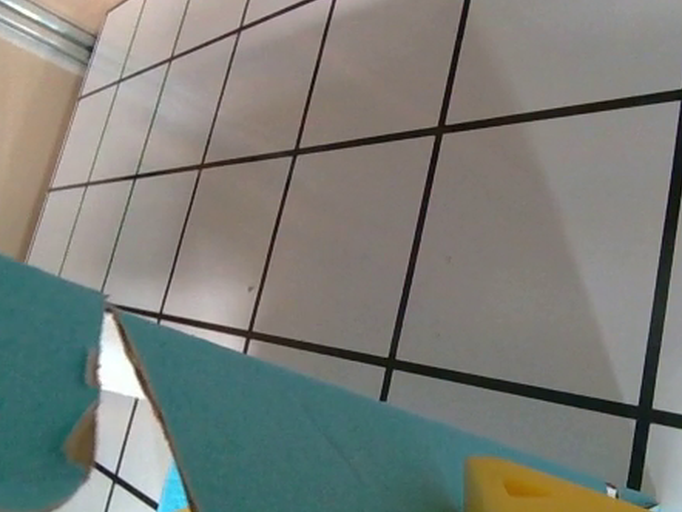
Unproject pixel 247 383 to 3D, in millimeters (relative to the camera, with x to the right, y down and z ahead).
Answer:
(-10, 14, 69)

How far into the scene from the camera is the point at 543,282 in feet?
0.662

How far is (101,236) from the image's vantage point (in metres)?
0.499

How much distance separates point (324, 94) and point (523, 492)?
27.8 cm

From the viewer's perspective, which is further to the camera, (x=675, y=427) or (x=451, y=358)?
(x=451, y=358)

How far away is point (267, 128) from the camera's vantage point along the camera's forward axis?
0.361 m

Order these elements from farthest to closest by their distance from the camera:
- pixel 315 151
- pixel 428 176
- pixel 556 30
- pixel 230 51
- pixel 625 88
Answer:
pixel 230 51 > pixel 315 151 > pixel 428 176 > pixel 556 30 > pixel 625 88

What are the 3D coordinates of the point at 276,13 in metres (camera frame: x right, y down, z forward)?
(-0.040, -0.154, 0.393)

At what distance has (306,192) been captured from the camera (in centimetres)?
31.5

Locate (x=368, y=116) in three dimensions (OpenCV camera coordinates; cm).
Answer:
(1.3, -6.7, 29.6)

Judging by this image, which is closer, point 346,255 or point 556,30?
point 556,30

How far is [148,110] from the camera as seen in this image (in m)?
0.502

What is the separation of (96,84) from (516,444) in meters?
0.571

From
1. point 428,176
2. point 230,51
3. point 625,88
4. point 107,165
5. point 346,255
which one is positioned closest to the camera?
point 625,88

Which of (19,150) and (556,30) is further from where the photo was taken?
(19,150)

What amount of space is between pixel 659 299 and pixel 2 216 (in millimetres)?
701

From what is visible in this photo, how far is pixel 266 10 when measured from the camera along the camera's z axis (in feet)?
1.324

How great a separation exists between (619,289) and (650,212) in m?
0.026

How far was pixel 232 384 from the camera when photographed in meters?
0.067

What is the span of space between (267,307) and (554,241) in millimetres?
156

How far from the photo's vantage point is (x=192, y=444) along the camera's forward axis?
0.191 feet

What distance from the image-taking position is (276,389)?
0.072 metres

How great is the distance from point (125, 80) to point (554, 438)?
50.5cm
